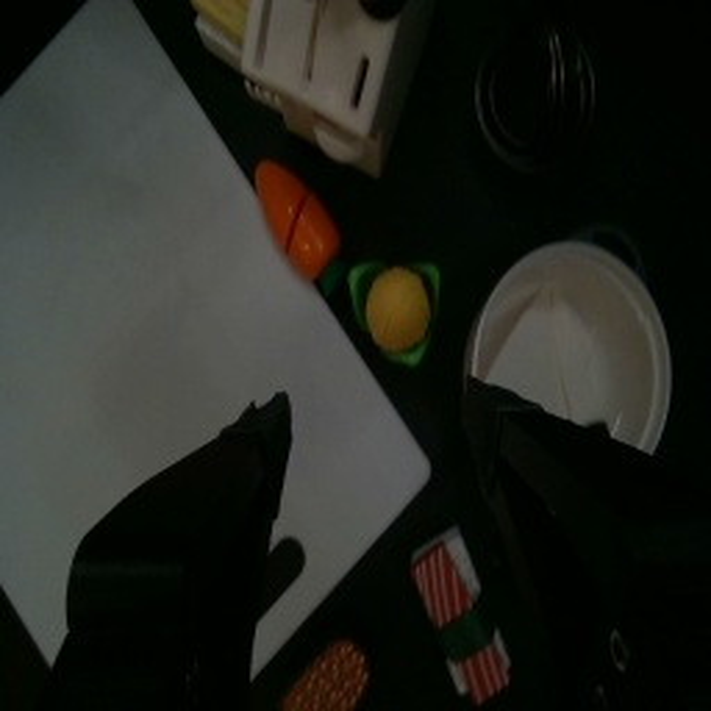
Tell me if the surface at (x=412, y=476) is beyond 0.7 m from the camera.
Options: Yes | No

No

Compute the depth of the surface at (x=320, y=467) in camera coordinates.
Options: 0.540 m | 0.299 m

0.299 m

How far is the surface at (x=515, y=170) from me, looking through this camera?
Options: 0.308 m | 0.553 m | 0.171 m

0.308 m

In this picture, how far from the camera is the surface at (x=106, y=34)?
Options: 0.324 m | 0.689 m

0.324 m

Straight-line distance, the surface at (x=51, y=634) to the surface at (x=320, y=467)?
Options: 0.674 m | 0.205 m | 0.371 m

0.205 m

Does the surface at (x=348, y=584) sit beyond the 0.7 m mark from the camera?
Options: Yes | No

No

